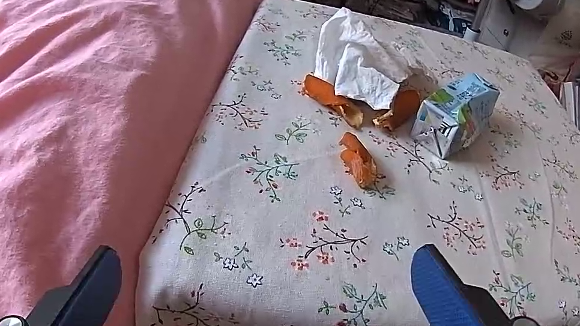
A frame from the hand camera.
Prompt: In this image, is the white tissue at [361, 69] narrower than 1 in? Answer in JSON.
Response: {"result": false}

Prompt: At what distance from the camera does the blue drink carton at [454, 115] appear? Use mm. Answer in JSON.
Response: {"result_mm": 315}

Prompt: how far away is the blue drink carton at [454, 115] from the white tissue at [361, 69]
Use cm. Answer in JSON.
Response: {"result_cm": 10.0}

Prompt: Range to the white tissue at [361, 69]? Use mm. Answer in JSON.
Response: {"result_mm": 343}

